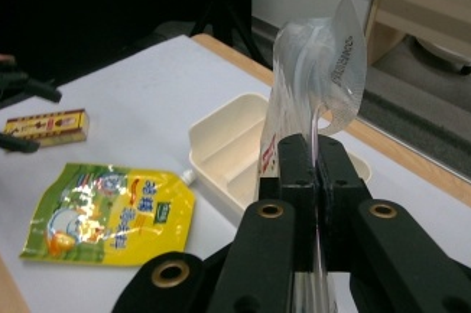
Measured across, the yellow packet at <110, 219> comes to 196 millimeters.
